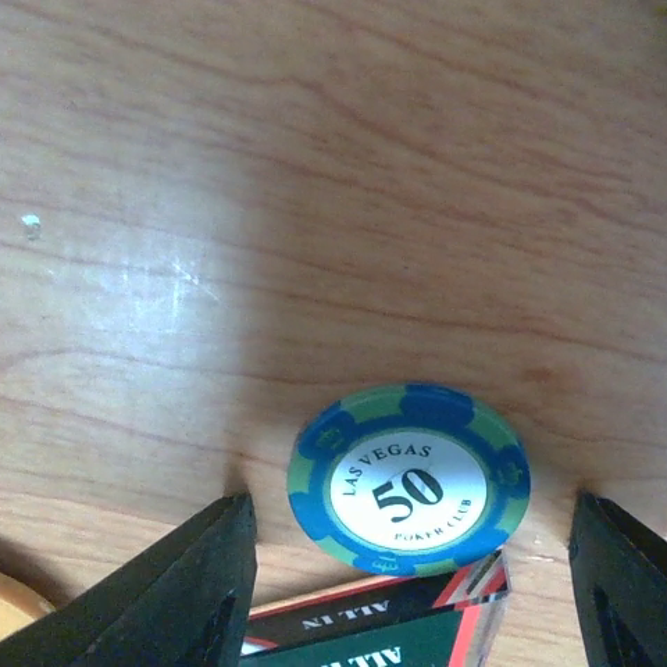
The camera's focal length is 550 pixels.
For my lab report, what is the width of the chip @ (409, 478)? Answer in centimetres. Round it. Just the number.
4
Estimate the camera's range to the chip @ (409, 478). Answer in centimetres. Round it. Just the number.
9
